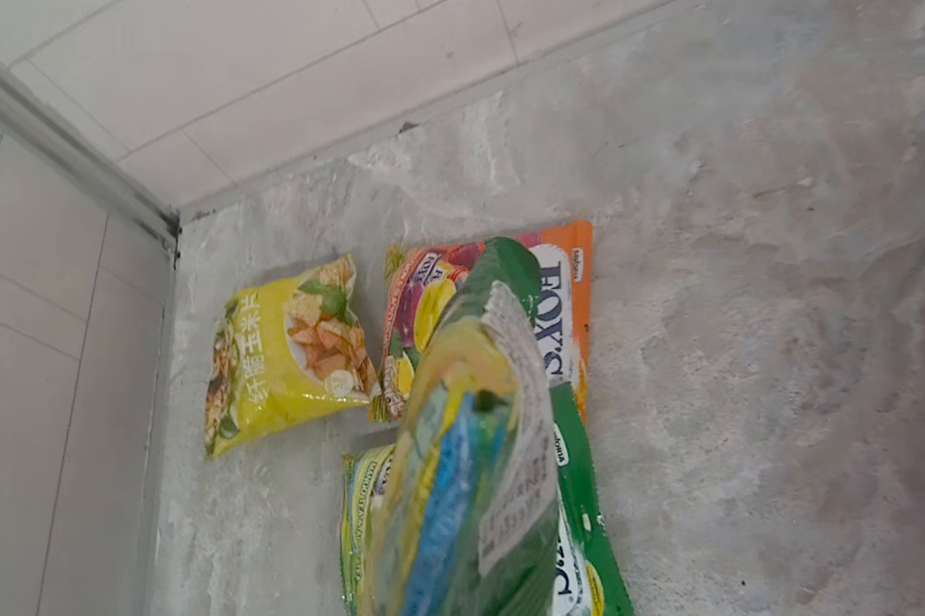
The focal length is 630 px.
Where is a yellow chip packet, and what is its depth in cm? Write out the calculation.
Pixel: (293, 367)
Edge pixels: (210, 379), (362, 329)
Apparent span = √((362 - 210)² + (379 - 329)²) = 160 px
Physical span ≈ 12.7 cm
Distance = focal length × physical span / apparent span = 630 × 12.7 / 160 = 50.0 cm
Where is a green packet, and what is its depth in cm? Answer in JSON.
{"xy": [590, 607], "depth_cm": 33.6}
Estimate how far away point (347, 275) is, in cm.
50.1
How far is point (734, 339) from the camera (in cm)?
37.8
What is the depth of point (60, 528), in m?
0.492
